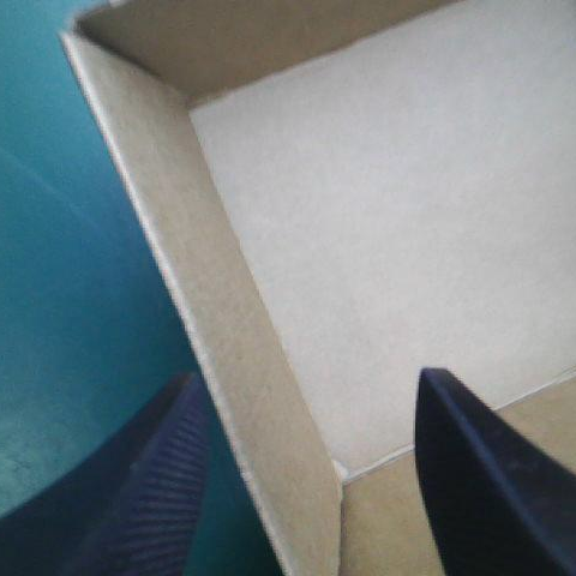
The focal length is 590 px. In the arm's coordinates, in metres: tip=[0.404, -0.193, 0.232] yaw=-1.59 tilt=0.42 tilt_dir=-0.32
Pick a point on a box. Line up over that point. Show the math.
Box: pixel (379, 191)
Going straight down, the gripper lands at: (271, 343)
Offset right in the picture ≈ 0.050 m
Offset up in the picture ≈ 0.065 m
Picture right, in the arm's axes = (cos(yaw), sin(yaw)) = (cos(-1.59), sin(-1.59)) = (-0.019, -1.000)
Picture up, in the arm's axes = (-sin(yaw), cos(yaw)) = (1.000, -0.019)
Move = offset right × picture right + offset up × picture up = 0.050 × (-0.019, -1.000) + 0.065 × (1.000, -0.019) = (0.064, -0.051) m
New position = tip + move = (0.404, -0.193) + (0.064, -0.051) = (0.468, -0.244) m
Length of the move = √(0.064² + (-0.051)²) = 0.082 m
Lined up already (within 0.02 m)? 0.082 ≥ 0.02, so no
